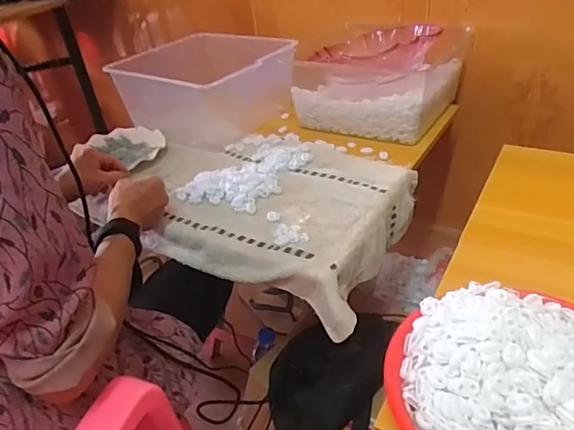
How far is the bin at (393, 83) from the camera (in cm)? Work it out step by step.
Endpoints: (292, 83), (459, 83)
Real size: about 33.4 cm
Size in the image = 459 - 292 = 167 px
Focal length: about 490 px
Depth = focal length * real size / size in the image = 490 * 33.4 / 167 = 98.0 cm
